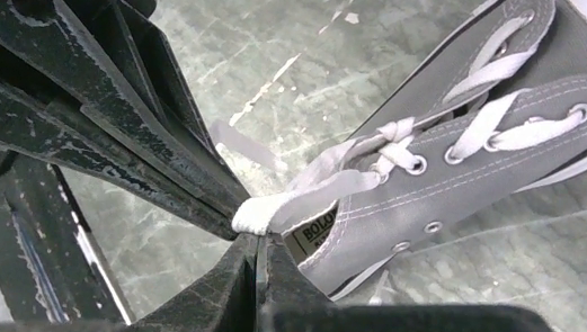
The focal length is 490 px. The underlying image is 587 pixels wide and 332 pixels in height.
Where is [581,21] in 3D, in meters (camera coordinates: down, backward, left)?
(-0.057, -0.196, -0.113)

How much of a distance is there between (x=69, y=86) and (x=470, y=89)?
0.515 ft

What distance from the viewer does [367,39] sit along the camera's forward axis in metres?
0.285

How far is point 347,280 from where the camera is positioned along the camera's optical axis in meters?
0.252

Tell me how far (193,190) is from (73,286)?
305mm

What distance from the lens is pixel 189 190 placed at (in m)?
0.136

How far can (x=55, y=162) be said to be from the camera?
122 mm

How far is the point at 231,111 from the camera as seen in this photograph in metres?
0.326

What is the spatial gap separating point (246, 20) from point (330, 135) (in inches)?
3.94

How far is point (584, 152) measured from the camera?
0.670ft

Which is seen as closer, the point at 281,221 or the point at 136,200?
the point at 281,221

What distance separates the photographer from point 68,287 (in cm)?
38.8

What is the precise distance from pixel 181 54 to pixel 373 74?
0.474 feet

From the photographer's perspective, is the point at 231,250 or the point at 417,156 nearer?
the point at 231,250

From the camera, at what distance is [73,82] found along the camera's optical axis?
0.376 feet

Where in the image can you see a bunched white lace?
(260, 213)

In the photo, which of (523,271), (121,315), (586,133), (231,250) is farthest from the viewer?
(121,315)

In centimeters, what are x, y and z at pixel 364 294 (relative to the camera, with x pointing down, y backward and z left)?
(7.2, -27.3, -4.0)
